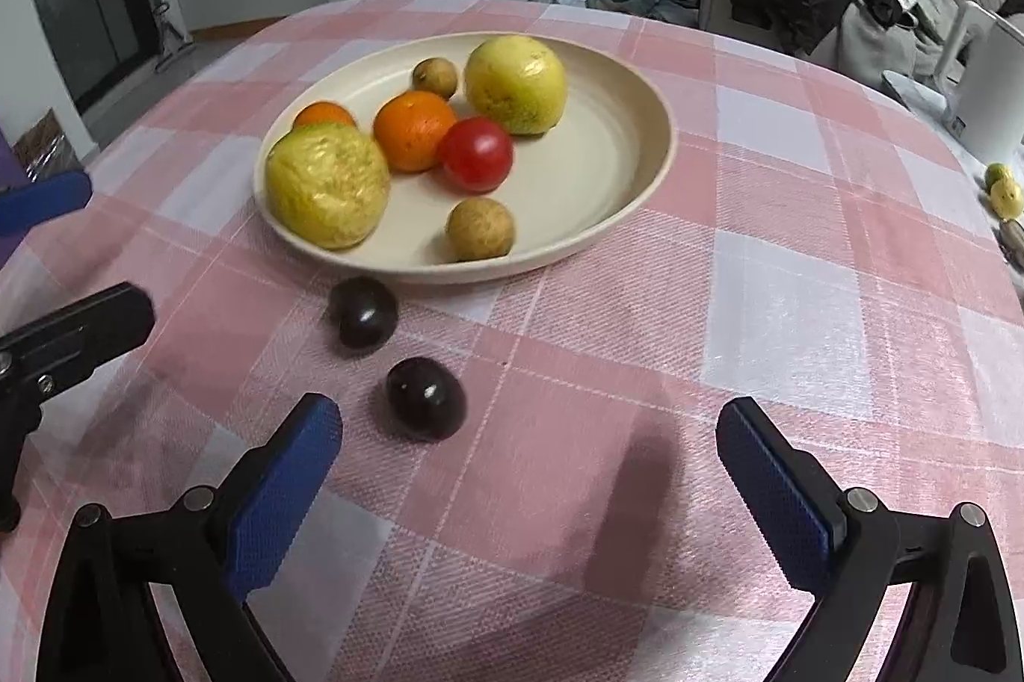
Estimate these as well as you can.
Of the small brown fruit at (479,229) and the tomato, the one nearer the lens is the small brown fruit.
The tomato is approximately 1.2 in in width.
Of the yellow-green fruit at (326,172) and the plate, the one nearer the lens is the yellow-green fruit.
